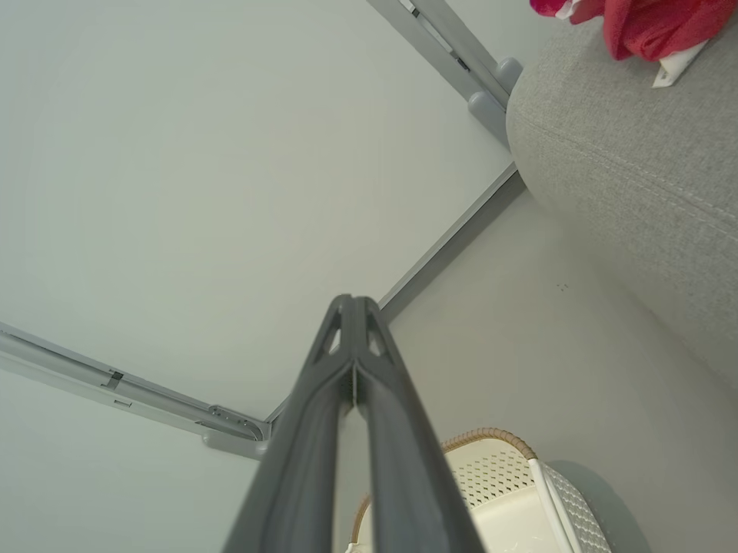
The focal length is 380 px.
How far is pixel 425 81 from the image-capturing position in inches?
25.65

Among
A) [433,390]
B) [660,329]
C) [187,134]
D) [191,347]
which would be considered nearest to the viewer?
[660,329]

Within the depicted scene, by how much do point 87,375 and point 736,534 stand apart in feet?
3.610

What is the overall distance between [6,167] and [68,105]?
17.3 centimetres

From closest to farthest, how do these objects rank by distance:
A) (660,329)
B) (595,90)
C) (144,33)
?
(595,90)
(660,329)
(144,33)

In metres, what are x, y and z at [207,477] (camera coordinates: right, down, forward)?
(-0.356, 0.447, 0.804)

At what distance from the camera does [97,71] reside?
1.822ft

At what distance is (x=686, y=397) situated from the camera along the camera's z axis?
0.431m

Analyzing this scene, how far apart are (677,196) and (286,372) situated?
884mm

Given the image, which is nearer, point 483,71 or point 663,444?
point 663,444

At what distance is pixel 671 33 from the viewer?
21.0 cm

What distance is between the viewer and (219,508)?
2.549 feet

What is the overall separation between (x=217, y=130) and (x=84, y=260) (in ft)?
1.282

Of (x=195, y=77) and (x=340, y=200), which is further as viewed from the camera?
(x=340, y=200)

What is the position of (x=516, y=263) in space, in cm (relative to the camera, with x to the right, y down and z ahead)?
(27.3, -2.3, 72.0)

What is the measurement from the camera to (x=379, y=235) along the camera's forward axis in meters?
0.792

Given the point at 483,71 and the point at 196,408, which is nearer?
the point at 483,71

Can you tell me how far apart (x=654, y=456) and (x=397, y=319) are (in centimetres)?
57.2

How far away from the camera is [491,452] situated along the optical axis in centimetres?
45.0

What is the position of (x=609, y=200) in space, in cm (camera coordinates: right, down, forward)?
(16.5, -5.3, 26.8)

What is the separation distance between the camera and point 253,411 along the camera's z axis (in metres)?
1.012

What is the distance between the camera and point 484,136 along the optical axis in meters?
0.719

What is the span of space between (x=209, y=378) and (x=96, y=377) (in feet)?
0.840
